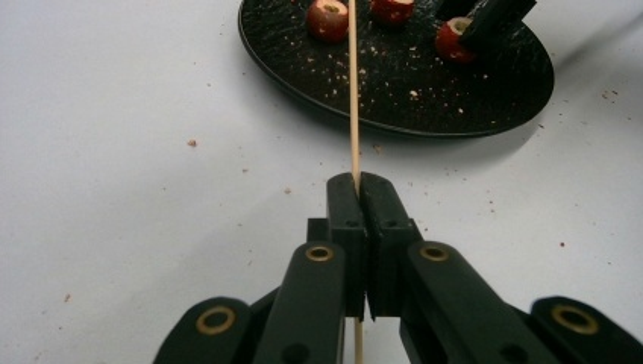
In this photo, of pixel (570, 117) and pixel (304, 76), the one closer to the camera is pixel (304, 76).
The camera depth at the fruits at pixel (326, 18) is 21.1 cm.
The vector from the fruits at pixel (326, 18) to pixel (570, 117) has a length of 17.6 cm.
Of the two, pixel (348, 311) and pixel (401, 114), the farther is pixel (401, 114).
Depth-wise, of pixel (109, 223) and pixel (525, 199), the nearer is pixel (109, 223).
The distance between the lens and pixel (111, 102) is 17.9 cm.
